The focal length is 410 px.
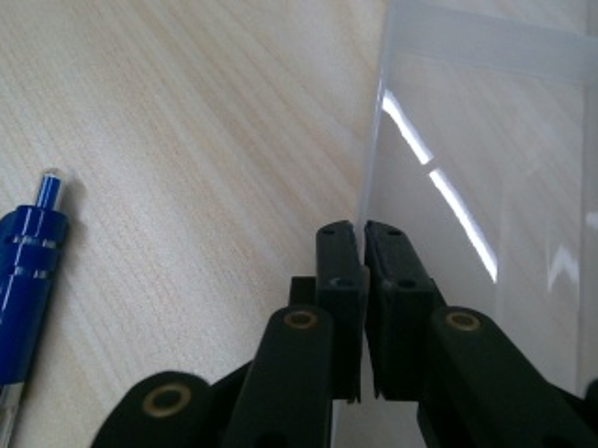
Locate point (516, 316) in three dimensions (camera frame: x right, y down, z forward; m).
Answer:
(0.062, 0.026, 0.112)

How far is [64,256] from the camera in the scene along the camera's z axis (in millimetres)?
113

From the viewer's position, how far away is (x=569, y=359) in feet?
0.361

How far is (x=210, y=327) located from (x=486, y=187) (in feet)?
0.294

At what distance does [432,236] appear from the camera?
0.379 feet

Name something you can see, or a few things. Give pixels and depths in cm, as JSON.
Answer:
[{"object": "box", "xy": [520, 140], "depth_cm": 12.3}, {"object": "blue pen", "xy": [10, 299], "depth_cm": 10.0}]

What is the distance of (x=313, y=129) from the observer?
12.2 centimetres

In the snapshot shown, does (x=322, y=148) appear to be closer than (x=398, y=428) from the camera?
No

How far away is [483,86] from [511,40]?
1.5cm

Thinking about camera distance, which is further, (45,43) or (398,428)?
(45,43)

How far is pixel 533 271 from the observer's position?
0.376 feet

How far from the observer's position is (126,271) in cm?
11.2

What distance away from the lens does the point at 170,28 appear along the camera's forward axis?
12.8 centimetres

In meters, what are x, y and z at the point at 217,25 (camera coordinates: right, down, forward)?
(-0.025, -0.063, 0.129)

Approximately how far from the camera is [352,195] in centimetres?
11.8

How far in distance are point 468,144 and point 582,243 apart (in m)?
0.045

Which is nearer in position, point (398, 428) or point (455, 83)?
point (398, 428)

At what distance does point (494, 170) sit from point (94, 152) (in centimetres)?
11.8
